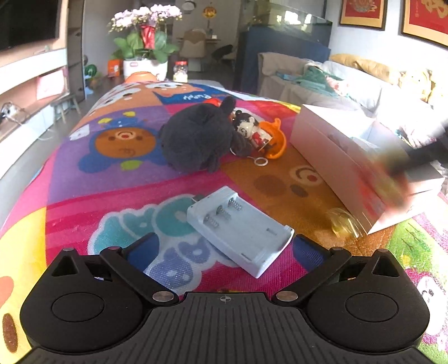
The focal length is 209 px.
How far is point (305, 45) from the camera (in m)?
1.735
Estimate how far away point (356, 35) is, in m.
1.372
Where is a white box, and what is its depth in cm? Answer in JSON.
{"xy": [350, 156], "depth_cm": 19.8}
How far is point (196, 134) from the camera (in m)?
0.193
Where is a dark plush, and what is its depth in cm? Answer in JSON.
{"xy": [196, 140], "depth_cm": 19.4}
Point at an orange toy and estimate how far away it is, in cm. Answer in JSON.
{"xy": [276, 140], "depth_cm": 25.8}
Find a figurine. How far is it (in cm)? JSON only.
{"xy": [252, 130], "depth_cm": 25.3}
